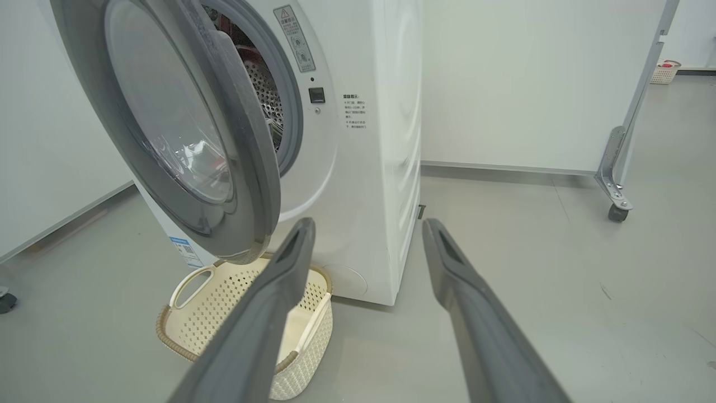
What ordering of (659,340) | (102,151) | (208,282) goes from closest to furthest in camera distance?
1. (659,340)
2. (208,282)
3. (102,151)

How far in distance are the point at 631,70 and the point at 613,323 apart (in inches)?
22.86

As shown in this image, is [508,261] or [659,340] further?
[508,261]

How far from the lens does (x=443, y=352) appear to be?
0.47 meters

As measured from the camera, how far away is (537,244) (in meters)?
0.61

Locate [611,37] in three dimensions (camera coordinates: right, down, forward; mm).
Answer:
(556, -410, 576)

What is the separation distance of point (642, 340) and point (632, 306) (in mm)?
66

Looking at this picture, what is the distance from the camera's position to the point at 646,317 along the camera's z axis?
407 mm

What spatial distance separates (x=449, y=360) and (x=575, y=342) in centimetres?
19.2

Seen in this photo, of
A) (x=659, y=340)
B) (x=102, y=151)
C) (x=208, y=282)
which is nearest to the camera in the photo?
(x=659, y=340)

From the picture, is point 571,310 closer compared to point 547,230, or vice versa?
point 571,310

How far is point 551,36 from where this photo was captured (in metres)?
0.61

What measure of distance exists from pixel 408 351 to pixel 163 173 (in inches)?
20.84

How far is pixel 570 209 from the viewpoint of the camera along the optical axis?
0.67 meters

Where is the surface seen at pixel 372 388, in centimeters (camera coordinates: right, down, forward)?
(2.3, 26.9, 44.7)

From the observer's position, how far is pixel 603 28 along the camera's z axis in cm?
57.3

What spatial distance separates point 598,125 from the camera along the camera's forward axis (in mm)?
683

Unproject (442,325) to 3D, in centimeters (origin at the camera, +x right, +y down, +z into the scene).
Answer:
(15.7, 19.1, 51.3)

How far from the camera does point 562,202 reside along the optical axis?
2.319ft

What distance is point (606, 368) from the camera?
0.37m

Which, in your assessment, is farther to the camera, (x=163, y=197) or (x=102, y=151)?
(x=102, y=151)

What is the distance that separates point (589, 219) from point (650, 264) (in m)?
0.17

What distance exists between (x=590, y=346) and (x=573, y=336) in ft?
0.08
